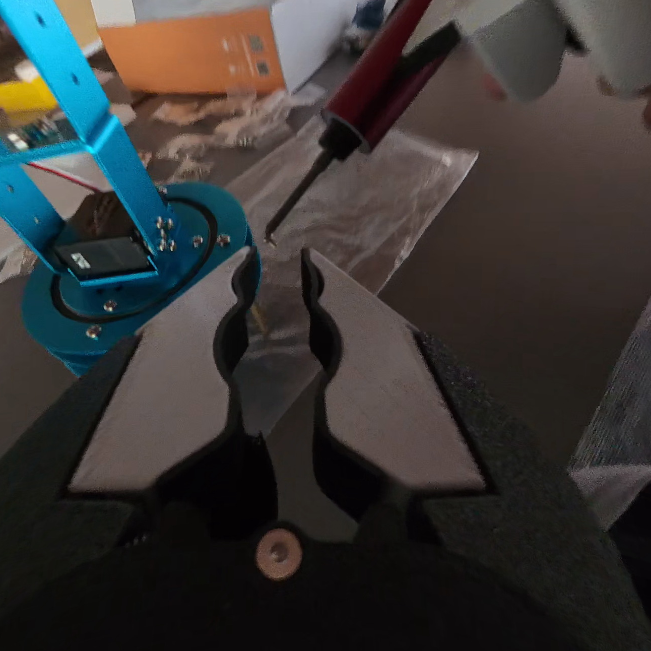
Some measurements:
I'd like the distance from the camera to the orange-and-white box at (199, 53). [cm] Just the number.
44.0
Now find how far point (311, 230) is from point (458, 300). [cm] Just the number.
11.8
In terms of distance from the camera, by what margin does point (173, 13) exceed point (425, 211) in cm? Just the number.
22.7
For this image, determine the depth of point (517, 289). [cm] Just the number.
24.3
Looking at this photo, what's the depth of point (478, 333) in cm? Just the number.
23.0
